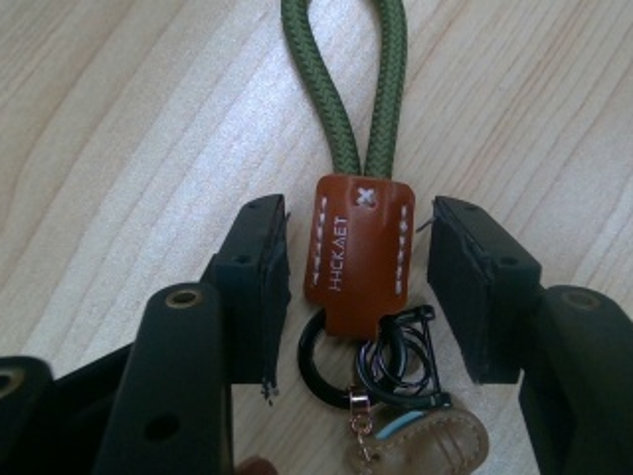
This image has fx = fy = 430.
Quick one: depth of the keychain at pixel x=357, y=254?
about 10.5 cm
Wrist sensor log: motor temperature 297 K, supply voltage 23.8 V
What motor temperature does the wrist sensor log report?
297 K
How far from the camera would you say the counter at pixel x=62, y=149 is?
about 11.5 cm
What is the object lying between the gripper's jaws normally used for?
Holding keys together
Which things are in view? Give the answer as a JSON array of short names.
["green braided cord", "brown leather tag", "black rings", "small brown charm", "black gripper jaws", "light wooden surface"]
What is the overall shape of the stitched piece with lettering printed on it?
Roughly rectangular
how far away is the spot at x=78, y=268 from the camera in this shot
about 11.4 cm
